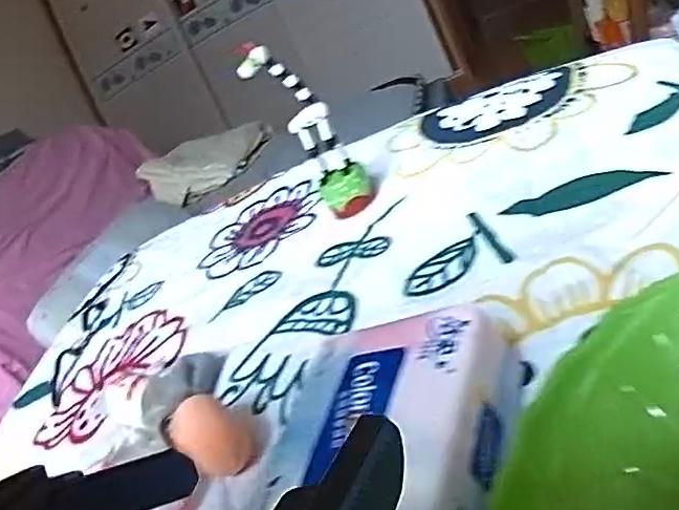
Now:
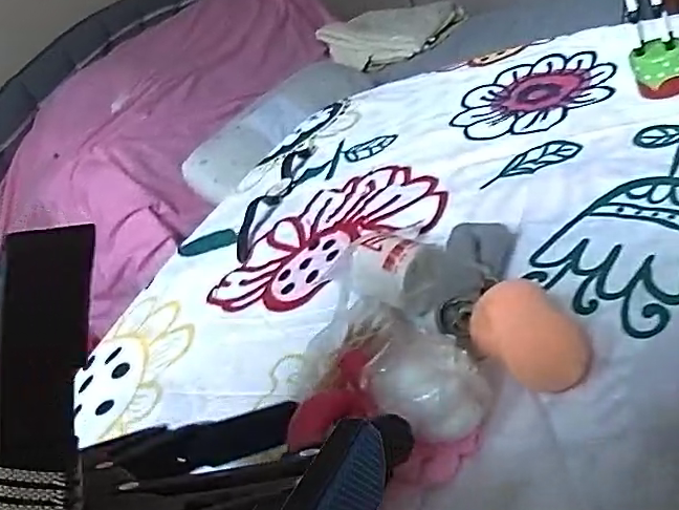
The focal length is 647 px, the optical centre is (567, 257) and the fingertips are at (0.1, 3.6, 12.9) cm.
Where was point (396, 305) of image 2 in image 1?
[142, 427]
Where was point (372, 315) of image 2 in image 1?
[127, 437]
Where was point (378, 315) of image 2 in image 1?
[132, 437]
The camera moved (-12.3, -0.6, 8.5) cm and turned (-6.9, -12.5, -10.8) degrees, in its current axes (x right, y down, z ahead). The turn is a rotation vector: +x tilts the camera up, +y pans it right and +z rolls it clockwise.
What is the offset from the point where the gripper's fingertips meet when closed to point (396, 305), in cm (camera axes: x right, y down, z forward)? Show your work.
Match in image 1: (142, 427)
Lens distortion: too large to triangulate
Estimated depth ≈ 32.5 cm
Right of the camera ≈ -8.8 cm
Down from the camera ≈ 2.5 cm
From the fingertips = (right, down, depth) − fingertips = (-8.8, 2.5, 32.5) − (0.1, 3.6, 12.9) = (-8.9, -1.1, 19.6) cm
Is that point where the fingertips would close? no
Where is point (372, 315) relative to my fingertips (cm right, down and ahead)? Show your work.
Match in image 1: (127, 437)
Lens distortion: too large to triangulate
Estimated depth ≈ 32.2 cm
Right of the camera ≈ -10.1 cm
Down from the camera ≈ 3.0 cm
From the fingertips = (right, down, depth) − fingertips = (-10.1, 3.0, 32.2) − (0.1, 3.6, 12.9) = (-10.2, -0.6, 19.3) cm
Is that point where the fingertips would close? no
